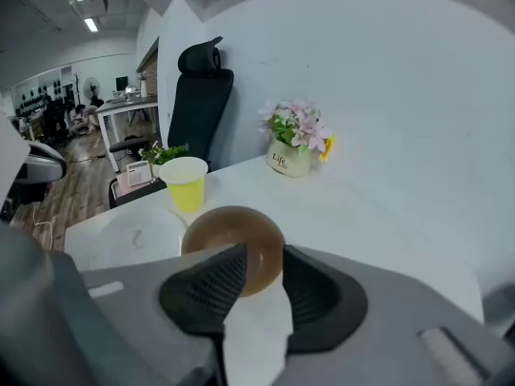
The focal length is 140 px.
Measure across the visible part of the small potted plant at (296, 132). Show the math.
Actual size ≈ 19.0 cm
Edges: (289, 102), (306, 173)
Apparent size = √((306 − 289)² + (173 − 102)²) = 73 px
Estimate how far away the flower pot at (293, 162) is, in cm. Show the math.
Actual size ≈ 11.7 cm
Edges: (267, 152), (308, 167)
Apparent size = √((308 − 267)² + (167 − 152)²) = 44 px
Distance = focal length × actual size / apparent size = 140 × 11.7 / 44 = 37.2 cm
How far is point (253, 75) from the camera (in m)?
0.477
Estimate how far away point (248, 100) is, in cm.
53.2
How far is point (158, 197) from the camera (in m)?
0.241
